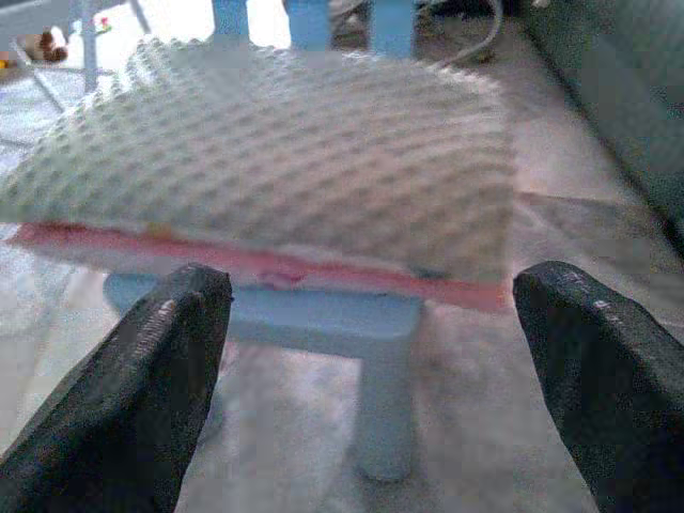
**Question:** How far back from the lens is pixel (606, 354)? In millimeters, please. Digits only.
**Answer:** 70

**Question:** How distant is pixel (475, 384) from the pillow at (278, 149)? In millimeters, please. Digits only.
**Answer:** 474

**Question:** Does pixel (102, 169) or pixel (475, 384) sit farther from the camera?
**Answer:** pixel (475, 384)

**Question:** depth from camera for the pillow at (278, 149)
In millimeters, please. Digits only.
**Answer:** 317

